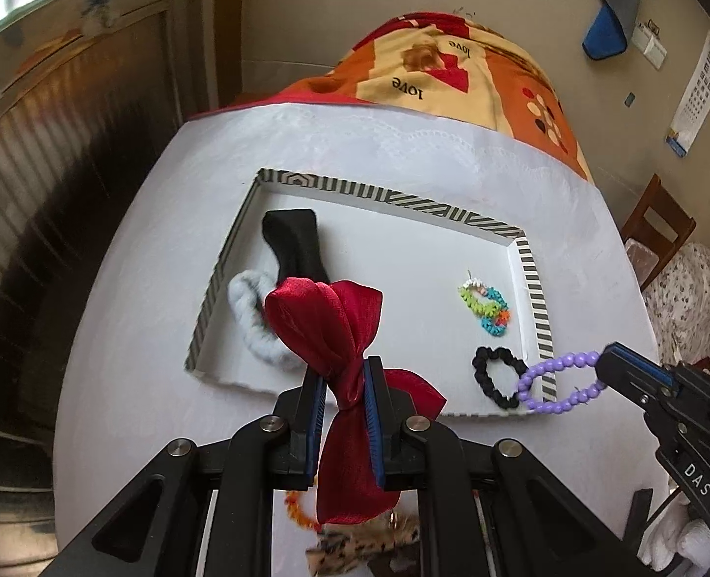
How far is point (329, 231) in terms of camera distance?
319 mm

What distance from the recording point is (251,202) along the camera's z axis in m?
0.293

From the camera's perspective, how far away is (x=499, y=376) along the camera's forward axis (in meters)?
0.274

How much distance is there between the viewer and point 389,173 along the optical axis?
35.6cm

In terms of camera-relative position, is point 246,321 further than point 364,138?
No

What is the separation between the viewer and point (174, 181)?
310 mm

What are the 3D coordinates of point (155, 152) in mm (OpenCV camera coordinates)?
(-369, -253, 431)

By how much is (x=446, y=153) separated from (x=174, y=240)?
0.357 meters

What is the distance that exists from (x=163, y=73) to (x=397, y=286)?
1.781ft

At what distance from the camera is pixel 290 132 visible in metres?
0.346

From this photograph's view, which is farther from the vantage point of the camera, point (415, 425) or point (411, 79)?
point (411, 79)

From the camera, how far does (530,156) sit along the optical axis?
0.396 m

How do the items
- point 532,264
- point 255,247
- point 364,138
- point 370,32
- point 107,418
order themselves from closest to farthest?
point 107,418, point 255,247, point 532,264, point 364,138, point 370,32

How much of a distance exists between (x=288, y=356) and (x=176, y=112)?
22.14 inches

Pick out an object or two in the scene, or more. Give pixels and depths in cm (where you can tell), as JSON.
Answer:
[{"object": "purple bead bracelet", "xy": [559, 383]}, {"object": "red satin bow", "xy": [331, 326], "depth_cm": 10.6}, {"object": "white-covered table", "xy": [115, 351], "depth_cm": 20.9}, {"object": "leopard-print bow", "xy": [361, 545], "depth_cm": 15.8}, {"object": "striped-rim tray", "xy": [385, 196], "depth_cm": 32.6}]

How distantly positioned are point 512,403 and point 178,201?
0.420 m

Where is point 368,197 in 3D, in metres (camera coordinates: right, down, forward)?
(0.015, -0.103, 0.329)

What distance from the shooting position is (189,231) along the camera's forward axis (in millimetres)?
285
